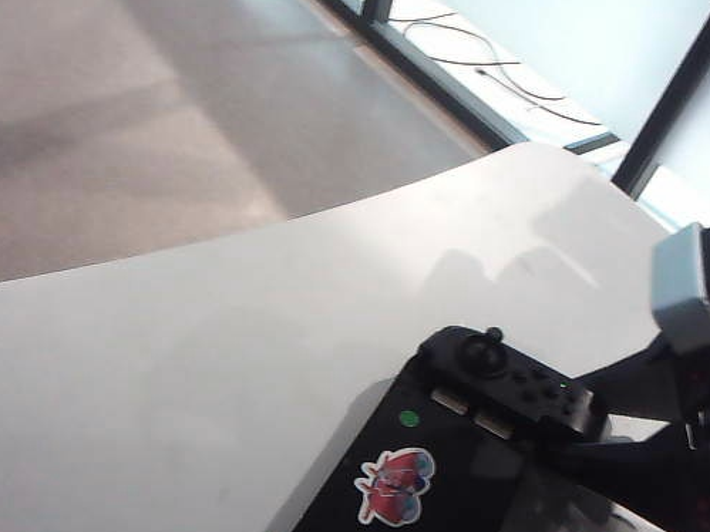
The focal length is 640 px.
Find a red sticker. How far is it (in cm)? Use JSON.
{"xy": [397, 480], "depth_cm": 30.7}
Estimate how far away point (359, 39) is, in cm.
222.2
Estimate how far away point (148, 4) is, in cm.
209.1
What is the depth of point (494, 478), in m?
0.318
